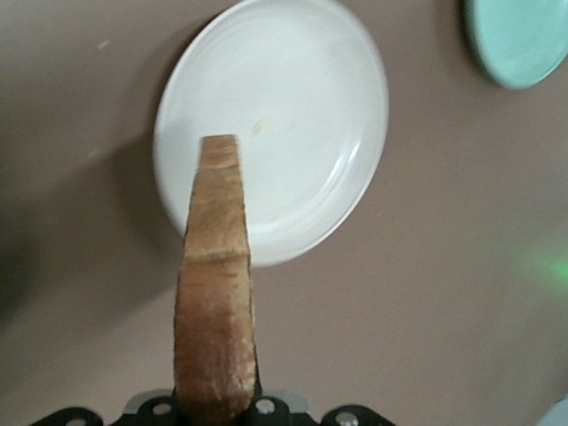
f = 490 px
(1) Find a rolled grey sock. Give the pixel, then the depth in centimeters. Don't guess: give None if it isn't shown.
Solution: None
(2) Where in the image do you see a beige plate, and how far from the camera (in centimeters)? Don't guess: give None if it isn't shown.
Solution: <274, 118>, 35.8 cm
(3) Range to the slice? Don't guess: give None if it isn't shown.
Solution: About 11.6 cm.
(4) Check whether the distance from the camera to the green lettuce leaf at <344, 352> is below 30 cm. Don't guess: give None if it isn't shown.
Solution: None
